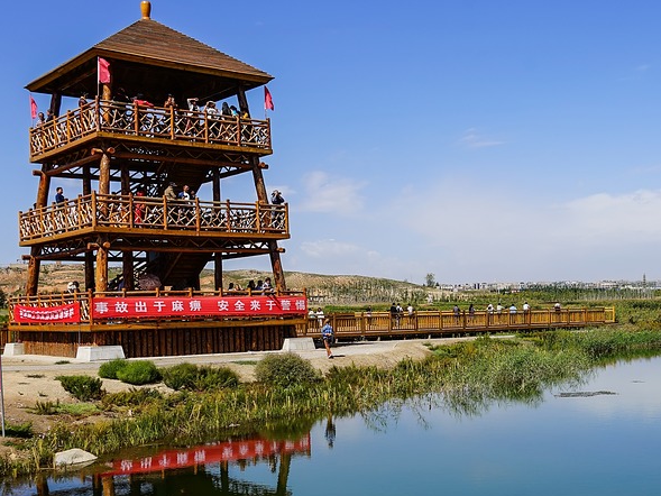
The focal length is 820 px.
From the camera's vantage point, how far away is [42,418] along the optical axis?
20941mm

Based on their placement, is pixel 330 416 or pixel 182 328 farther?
pixel 182 328

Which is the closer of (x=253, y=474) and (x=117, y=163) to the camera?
(x=253, y=474)

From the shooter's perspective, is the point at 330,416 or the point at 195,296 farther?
the point at 195,296

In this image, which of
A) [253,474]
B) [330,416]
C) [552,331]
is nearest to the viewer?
[253,474]

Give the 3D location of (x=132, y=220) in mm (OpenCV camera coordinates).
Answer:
(-6689, -850, 29784)

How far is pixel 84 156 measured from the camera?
32.4 meters

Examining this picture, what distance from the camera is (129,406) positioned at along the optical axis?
73.4 ft

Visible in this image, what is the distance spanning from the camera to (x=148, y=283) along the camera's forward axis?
31743 millimetres

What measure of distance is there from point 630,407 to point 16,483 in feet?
55.2

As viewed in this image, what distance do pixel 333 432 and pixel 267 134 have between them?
14498mm

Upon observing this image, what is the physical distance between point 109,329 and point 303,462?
12.5 meters

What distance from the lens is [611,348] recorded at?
43408 millimetres

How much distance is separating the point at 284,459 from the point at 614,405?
11.3m

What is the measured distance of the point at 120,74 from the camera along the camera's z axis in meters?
33.0

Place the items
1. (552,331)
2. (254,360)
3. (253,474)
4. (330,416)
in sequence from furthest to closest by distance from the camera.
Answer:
1. (552,331)
2. (254,360)
3. (330,416)
4. (253,474)

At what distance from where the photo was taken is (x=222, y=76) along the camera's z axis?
32824mm

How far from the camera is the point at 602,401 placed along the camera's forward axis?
83.2 feet

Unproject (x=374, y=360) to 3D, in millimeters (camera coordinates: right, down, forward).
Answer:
(1702, 4356, 31364)

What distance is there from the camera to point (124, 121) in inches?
1221

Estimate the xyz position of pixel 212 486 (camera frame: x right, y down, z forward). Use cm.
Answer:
(-233, 478, 1645)

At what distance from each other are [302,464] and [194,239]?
15.0m

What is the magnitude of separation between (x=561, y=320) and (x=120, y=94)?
29605 mm
